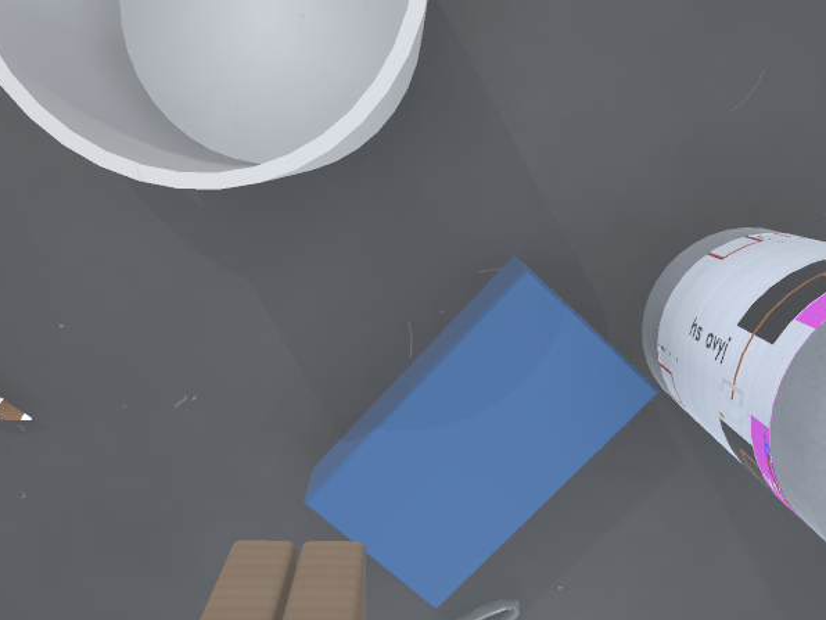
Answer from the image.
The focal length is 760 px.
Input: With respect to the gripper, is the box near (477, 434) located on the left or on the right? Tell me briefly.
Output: Should be right.
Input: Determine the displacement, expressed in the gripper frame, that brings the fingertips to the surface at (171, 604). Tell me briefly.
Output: 0.063 m left, 0.083 m down and 0.125 m forward in the hand's frame.
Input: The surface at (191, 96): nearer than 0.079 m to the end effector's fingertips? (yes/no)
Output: no
